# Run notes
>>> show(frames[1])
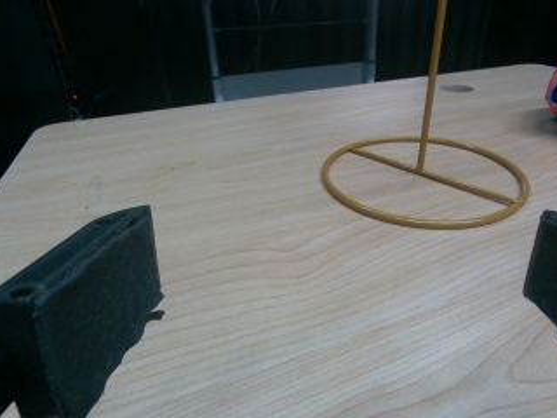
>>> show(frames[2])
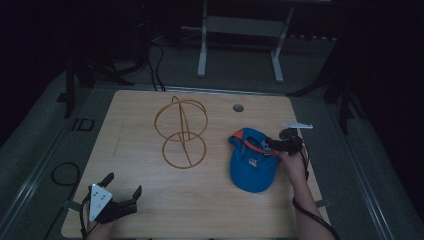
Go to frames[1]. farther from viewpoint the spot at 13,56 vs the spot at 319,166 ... spot at 13,56
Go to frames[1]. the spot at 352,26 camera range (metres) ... 1.979
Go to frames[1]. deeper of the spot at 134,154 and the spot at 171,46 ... spot at 171,46
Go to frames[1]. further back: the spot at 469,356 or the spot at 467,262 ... spot at 467,262
